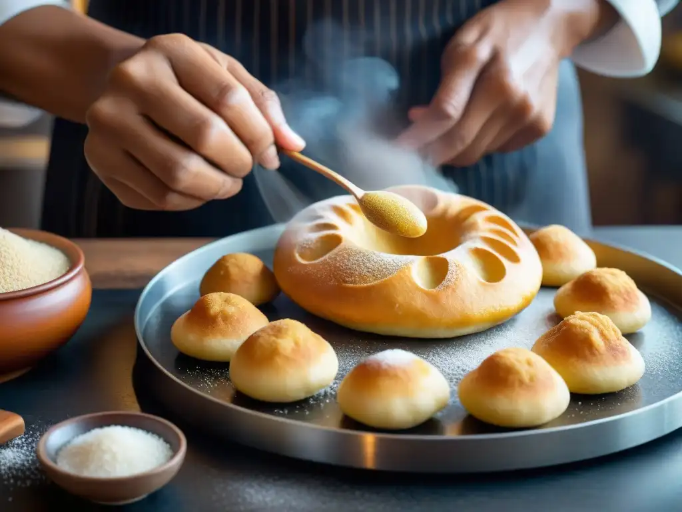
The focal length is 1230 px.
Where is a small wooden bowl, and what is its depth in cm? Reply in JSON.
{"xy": [116, 484], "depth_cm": 62.2}
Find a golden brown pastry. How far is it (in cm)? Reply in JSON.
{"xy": [409, 269], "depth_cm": 79.6}
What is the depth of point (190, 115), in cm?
82.1
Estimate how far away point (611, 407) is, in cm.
71.4
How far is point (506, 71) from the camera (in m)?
0.975
